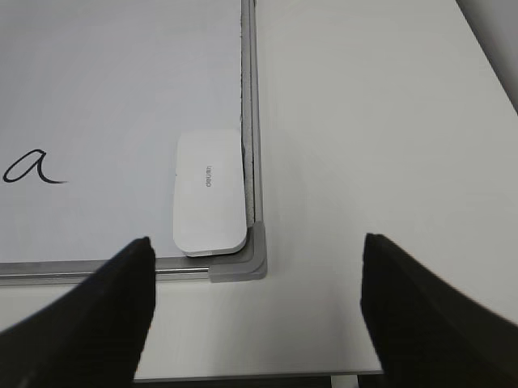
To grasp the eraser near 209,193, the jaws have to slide left.
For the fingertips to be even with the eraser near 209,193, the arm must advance 7.0 in.
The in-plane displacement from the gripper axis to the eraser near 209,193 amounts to 1.3 in left and 2.6 in down.
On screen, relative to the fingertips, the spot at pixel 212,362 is lower.
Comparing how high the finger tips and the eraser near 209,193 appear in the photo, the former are lower.
